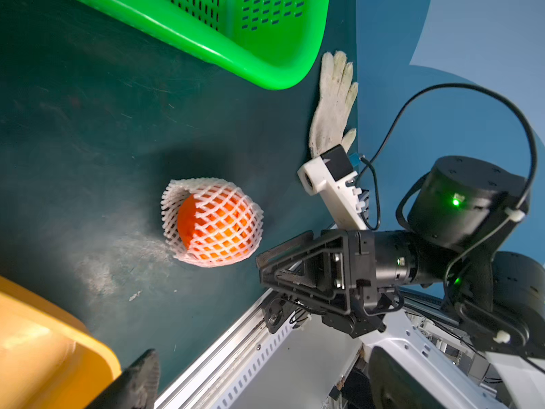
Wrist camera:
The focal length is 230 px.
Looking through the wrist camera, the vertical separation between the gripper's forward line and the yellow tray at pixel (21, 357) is 0.081 m down.
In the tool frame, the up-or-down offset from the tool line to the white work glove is 0.075 m up.
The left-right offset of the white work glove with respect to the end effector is 0.122 m right.
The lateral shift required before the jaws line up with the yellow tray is 0.188 m left.
